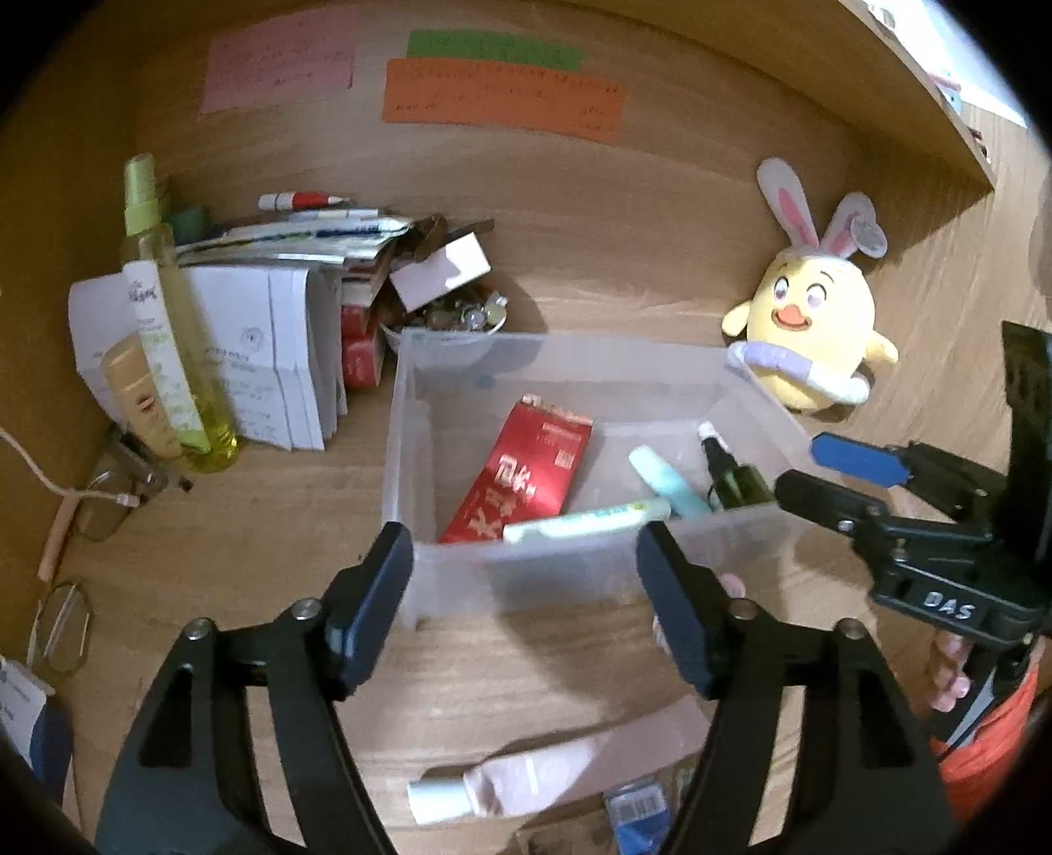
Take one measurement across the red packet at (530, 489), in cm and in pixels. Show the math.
Real size ≈ 5.5 cm
Opposite edges: (485, 464), (561, 507)
Size in the image = sqrt((561 - 485)^2 + (507 - 464)^2) = 87 px
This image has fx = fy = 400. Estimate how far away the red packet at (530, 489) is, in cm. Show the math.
Distance = focal length * real size / size in the image = 400 * 5.5 / 87 = 25.3 cm
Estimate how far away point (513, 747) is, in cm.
14.0
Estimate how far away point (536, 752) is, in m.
0.138
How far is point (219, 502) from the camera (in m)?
0.211
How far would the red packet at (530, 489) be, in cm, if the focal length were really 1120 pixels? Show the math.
Distance = focal length * real size / size in the image = 1120 * 5.5 / 87 = 70.8 cm
